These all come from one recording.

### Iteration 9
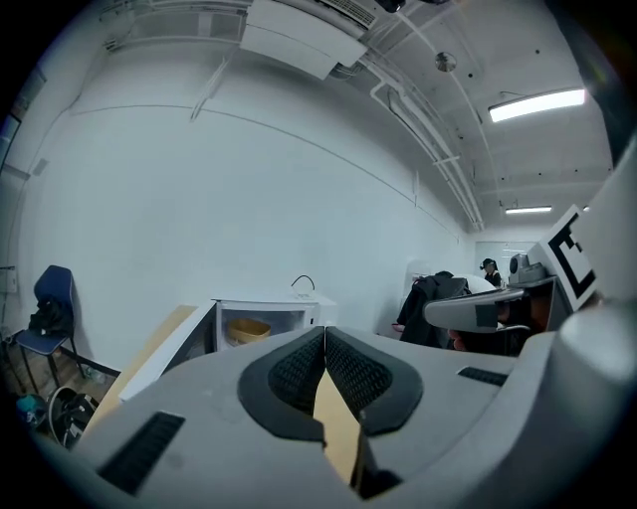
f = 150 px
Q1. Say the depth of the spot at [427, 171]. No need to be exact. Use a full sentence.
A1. From the lens, the spot at [427, 171] is about 7 feet away.


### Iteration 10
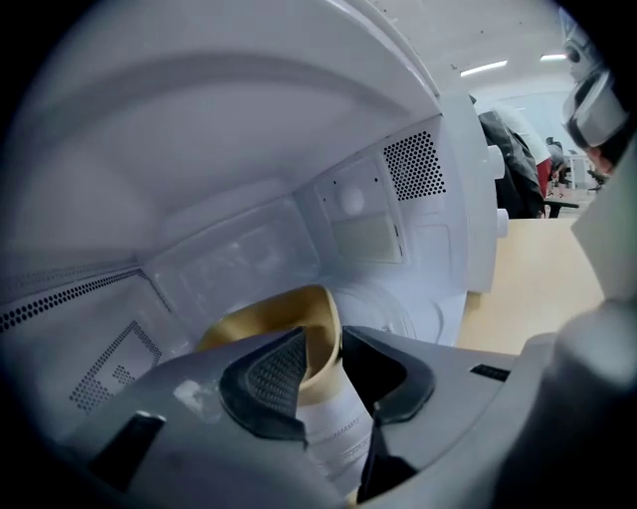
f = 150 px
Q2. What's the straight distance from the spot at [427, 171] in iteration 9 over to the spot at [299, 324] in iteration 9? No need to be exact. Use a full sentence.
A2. The estimated distance from the spot at [299, 324] in iteration 9 to the spot at [427, 171] in iteration 9 is 10 feet.

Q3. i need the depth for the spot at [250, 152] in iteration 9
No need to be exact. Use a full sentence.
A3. Measured from the camera, the spot at [250, 152] in iteration 9 is 3 feet away.

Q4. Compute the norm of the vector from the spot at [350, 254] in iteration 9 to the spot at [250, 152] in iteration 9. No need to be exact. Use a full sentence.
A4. As the crow flies, the spot at [350, 254] in iteration 9 to the spot at [250, 152] in iteration 9 is 4 feet.

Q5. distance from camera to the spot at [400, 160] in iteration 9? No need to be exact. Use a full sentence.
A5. The spot at [400, 160] in iteration 9 sits 5 feet from the camera.

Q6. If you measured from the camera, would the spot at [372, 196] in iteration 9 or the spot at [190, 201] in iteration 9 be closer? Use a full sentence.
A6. Comparing the spot at [372, 196] in iteration 9 with the spot at [190, 201] in iteration 9, the nearer to the camera is the spot at [190, 201] in iteration 9.

